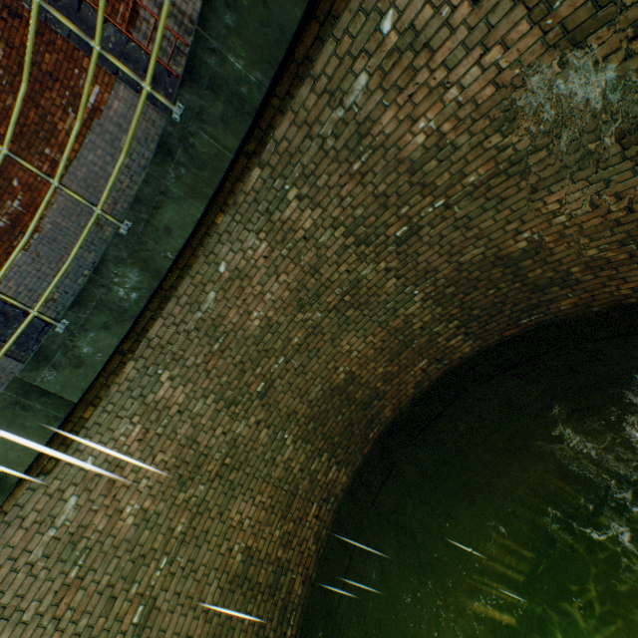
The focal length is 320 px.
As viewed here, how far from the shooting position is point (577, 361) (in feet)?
15.5

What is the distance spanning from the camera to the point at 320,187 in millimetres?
3676

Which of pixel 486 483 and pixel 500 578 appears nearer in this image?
pixel 486 483

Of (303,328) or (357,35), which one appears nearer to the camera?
(357,35)

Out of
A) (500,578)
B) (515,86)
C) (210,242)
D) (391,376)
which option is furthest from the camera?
(500,578)

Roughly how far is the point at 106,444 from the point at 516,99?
580 centimetres

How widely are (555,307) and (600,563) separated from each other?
666 centimetres

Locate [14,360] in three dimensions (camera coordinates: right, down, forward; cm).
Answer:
(-594, 81, 622)

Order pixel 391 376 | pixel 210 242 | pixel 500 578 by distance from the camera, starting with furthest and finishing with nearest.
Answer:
pixel 500 578 > pixel 391 376 > pixel 210 242

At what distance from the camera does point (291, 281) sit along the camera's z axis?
446 cm

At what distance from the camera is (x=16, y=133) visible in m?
6.01

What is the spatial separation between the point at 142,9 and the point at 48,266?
4995 mm

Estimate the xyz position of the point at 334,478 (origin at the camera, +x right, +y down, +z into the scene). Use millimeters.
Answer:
(270, 2776, 5570)

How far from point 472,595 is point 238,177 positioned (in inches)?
353

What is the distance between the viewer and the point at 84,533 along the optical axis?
12.9 feet

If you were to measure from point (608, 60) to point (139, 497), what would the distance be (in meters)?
6.36

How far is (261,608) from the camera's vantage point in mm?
4668

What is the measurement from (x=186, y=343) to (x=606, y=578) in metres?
9.60

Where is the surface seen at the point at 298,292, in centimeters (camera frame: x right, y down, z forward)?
(-29, -38, 455)

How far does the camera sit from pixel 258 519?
498 centimetres

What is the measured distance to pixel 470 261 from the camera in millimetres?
3943

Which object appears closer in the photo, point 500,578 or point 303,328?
point 303,328

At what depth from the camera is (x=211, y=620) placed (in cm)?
428
